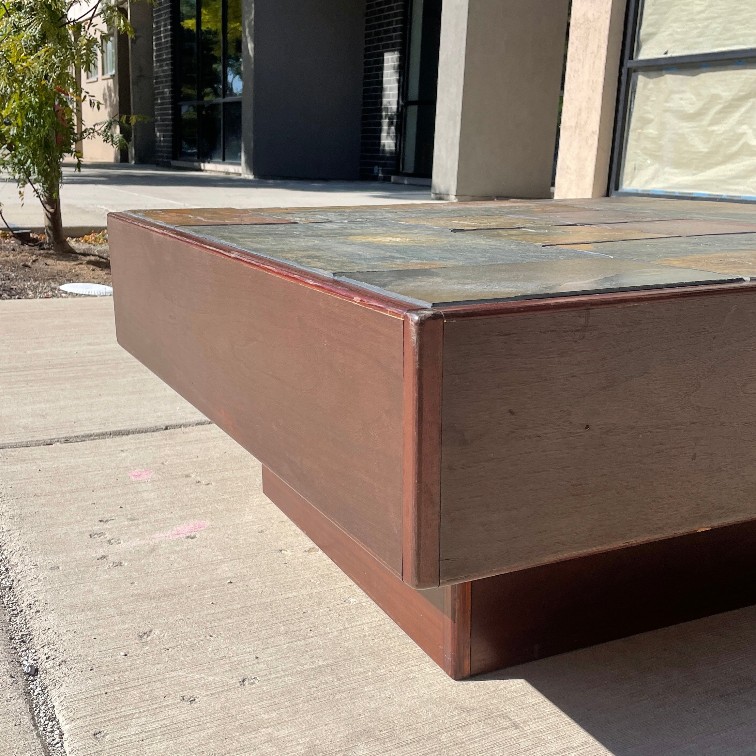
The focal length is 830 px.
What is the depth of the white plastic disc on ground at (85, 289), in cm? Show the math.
Opposite edges: (58, 287), (112, 291)
True size ~ 36.0 cm
Size in the image = sqrt((112 - 58)**2 + (291 - 287)**2) = 54 px
Depth = focal length * true size / size in the image = 830 * 36.0 / 54 = 553.3 cm
